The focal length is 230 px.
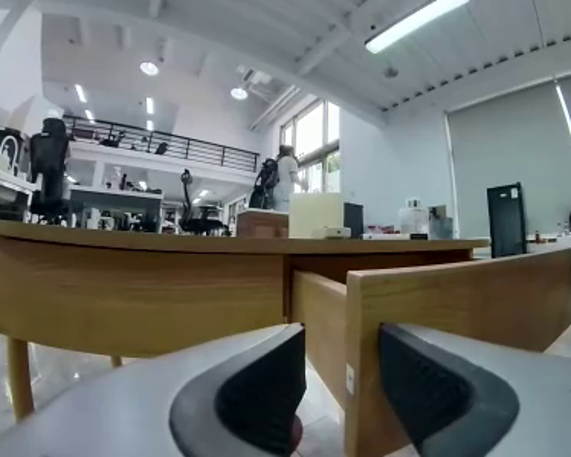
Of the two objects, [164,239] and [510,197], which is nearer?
[164,239]

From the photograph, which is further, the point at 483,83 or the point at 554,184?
the point at 483,83

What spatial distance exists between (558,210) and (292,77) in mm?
3956

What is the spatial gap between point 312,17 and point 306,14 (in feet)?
0.26

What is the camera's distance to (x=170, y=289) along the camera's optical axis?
0.786 feet

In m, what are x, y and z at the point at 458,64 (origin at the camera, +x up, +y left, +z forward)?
(2.337, -2.325, 2.184)

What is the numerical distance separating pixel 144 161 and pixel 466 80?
6.99m

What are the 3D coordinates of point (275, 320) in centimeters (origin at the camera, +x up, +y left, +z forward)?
(-10.6, 1.4, 26.5)

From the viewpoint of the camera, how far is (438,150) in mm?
2923

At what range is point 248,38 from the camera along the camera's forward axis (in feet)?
7.98

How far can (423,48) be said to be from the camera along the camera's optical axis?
2.10m

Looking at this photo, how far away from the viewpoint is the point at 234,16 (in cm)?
210.2

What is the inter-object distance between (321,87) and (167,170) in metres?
4.55

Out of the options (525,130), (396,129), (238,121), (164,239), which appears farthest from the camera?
(238,121)

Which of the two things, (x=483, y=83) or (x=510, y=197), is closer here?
(x=510, y=197)

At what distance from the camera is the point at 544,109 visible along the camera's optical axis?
1601 millimetres

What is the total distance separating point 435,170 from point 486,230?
1.20 metres

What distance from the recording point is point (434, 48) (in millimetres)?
2047

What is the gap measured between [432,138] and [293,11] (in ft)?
8.94

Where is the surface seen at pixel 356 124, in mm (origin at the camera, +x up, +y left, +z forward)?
(2255, -1462, 4504)

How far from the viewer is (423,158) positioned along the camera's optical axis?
3162 millimetres

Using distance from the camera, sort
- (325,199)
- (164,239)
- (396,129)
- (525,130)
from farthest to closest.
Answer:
(396,129)
(525,130)
(325,199)
(164,239)

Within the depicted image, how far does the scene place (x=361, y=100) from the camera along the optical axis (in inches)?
136.39
